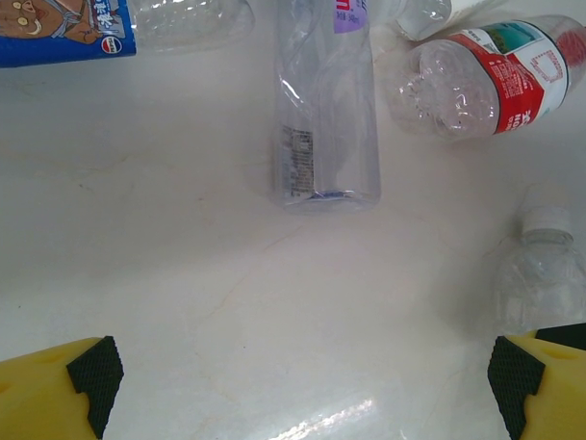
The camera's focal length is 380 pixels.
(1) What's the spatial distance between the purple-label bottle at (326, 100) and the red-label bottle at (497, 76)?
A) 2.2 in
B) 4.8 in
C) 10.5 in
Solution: B
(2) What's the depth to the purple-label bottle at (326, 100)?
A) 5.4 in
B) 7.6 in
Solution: B
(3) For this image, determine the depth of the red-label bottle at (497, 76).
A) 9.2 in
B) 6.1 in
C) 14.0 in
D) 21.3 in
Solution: A
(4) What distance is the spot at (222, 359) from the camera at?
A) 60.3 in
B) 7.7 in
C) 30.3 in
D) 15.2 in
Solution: B
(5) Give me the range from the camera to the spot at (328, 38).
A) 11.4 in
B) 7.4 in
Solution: B
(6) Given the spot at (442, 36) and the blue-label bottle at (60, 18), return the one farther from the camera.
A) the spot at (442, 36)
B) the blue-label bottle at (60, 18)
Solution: A
